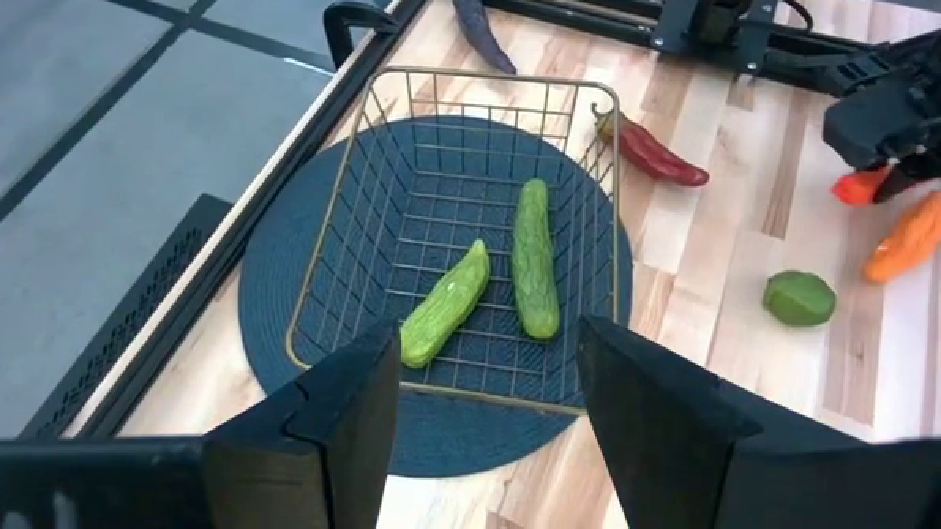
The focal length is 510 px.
(1) What is the Euclidean distance from the gripper fingertips to the cucumber seen at (447, 305)?
Solution: 339 millimeters.
